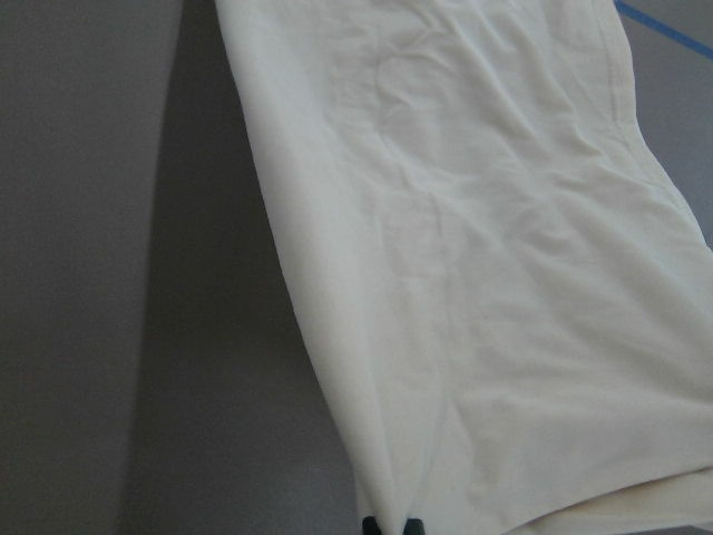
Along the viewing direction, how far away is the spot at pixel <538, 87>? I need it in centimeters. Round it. Somewhere near 31cm.
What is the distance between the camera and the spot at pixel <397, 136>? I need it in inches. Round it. 10in or so.
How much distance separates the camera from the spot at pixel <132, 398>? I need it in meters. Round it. Estimated at 0.21m.
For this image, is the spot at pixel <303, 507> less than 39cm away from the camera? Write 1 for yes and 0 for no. 1
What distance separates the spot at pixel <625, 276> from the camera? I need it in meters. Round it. About 0.28m.
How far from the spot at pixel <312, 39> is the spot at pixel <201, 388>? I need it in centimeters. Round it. Estimated: 17cm.
